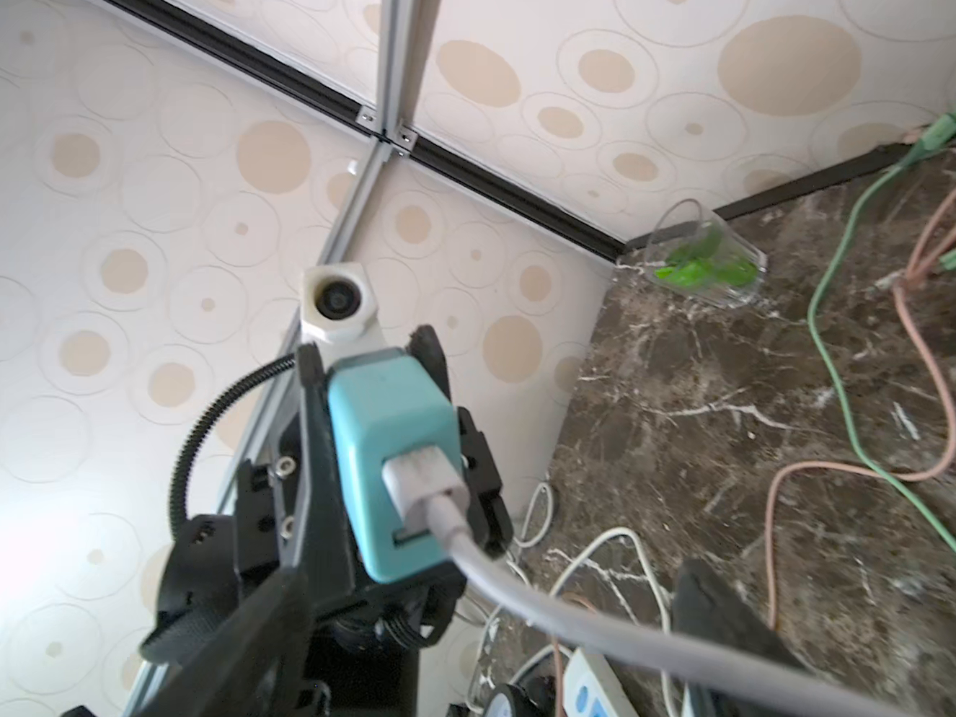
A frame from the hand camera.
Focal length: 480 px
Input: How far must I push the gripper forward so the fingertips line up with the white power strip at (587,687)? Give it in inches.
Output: ~7.5 inches
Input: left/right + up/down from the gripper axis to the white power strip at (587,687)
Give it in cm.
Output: right: 8.6 centimetres, down: 39.8 centimetres
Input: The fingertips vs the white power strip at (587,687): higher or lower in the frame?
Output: higher
